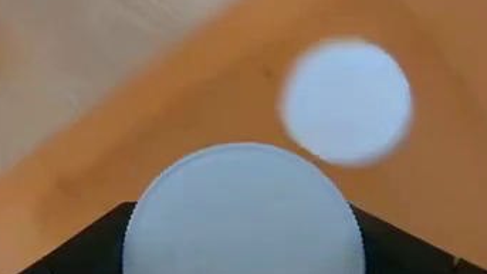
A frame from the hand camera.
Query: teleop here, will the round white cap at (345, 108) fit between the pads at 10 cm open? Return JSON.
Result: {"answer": true}
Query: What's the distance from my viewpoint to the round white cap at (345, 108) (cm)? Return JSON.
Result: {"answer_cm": 16.4}
